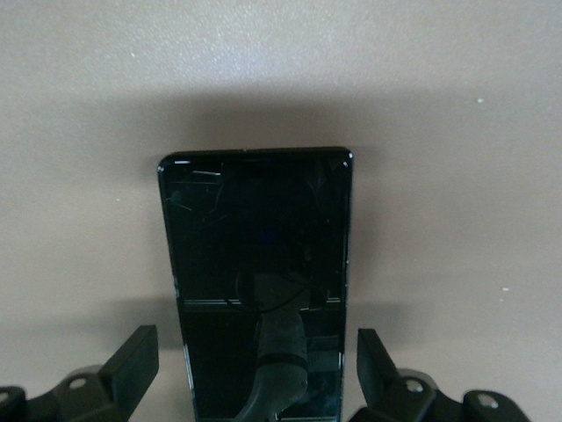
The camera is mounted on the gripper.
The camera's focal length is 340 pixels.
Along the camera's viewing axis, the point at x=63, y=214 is 13cm out.
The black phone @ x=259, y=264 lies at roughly 13cm from the camera.
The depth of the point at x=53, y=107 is 12cm.
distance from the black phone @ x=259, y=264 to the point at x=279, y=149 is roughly 4cm
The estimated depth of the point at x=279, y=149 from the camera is 12cm.
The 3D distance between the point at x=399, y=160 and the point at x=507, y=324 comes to 10cm.
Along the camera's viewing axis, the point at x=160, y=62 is 12cm out.
